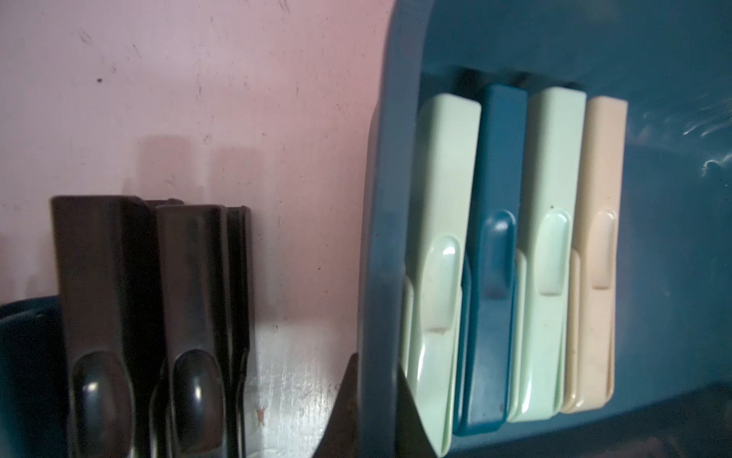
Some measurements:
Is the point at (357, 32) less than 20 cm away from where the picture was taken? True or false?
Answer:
true
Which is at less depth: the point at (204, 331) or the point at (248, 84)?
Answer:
Out of the point at (204, 331) and the point at (248, 84), closest to the camera is the point at (204, 331).
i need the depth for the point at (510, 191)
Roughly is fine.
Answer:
By my estimate, the point at (510, 191) is 11 cm from the camera.
